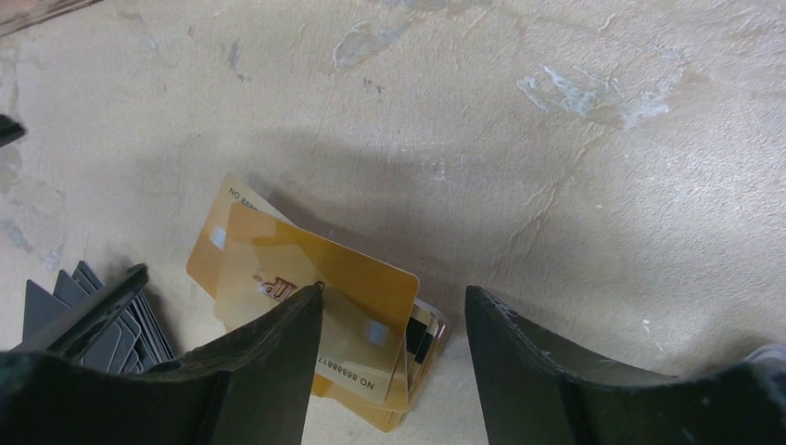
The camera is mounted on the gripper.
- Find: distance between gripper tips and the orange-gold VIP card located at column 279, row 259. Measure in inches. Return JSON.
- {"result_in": 1.9}
